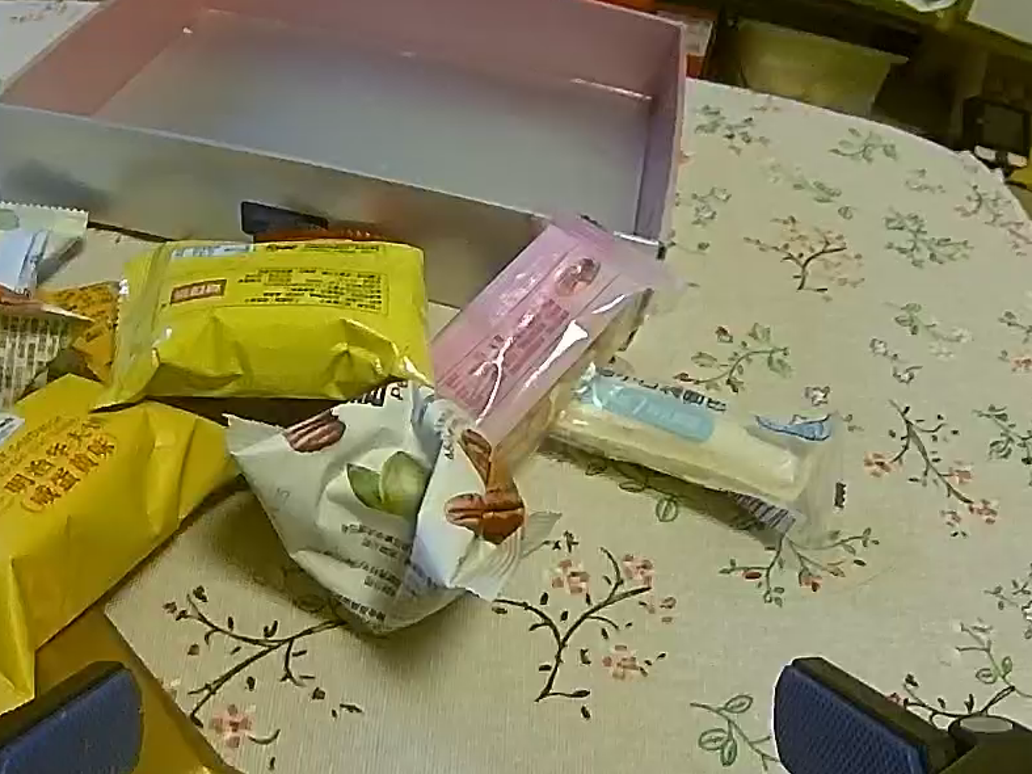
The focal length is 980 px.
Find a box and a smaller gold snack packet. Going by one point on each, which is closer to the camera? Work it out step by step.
Box: at (439, 108), depth ≈ 42.9 cm
Smaller gold snack packet: at (316, 322), depth ≈ 23.7 cm
Compare the depths: 23.7 < 42.9
Closer: smaller gold snack packet
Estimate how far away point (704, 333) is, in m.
0.346
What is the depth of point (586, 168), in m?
0.409
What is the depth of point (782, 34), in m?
1.070
